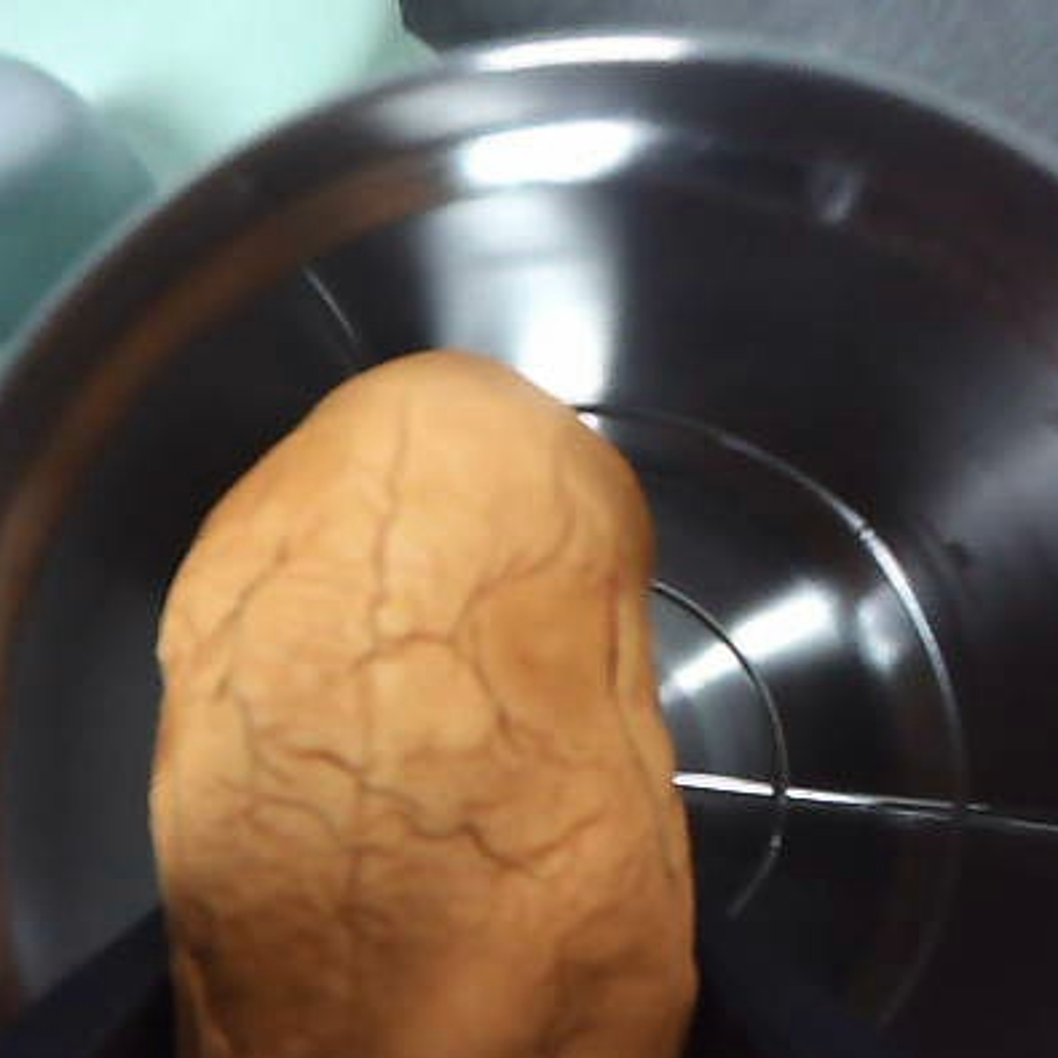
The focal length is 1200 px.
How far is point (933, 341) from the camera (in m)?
0.143
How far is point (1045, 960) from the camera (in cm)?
15.2
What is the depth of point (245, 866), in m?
0.100
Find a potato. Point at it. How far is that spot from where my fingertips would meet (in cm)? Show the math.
Where the fingertips would meet: at (435, 928), depth ≈ 12.3 cm
Potato: at (419, 804), depth ≈ 9.8 cm
Forward = object depth - fingertip depth = 9.8 - 12.3 = -2.5 cm
Right of the fingertips ≈ -0.2 cm
Down from the fingertips ≈ -1.6 cm
Distance = √(forward² + right² + down²) = √((-2.5)² + (-0.2)² + (-1.6)²) = 3.0 cm
